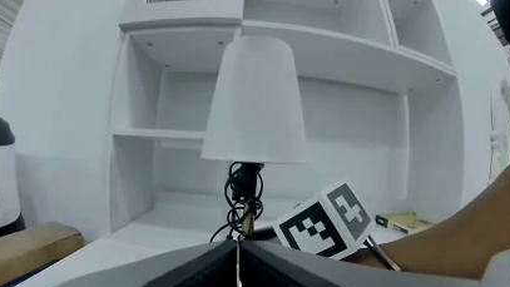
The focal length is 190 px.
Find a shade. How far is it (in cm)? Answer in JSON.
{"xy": [256, 124], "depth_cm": 21.2}
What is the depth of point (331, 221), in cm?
16.0
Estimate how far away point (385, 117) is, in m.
0.608
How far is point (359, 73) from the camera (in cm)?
51.8
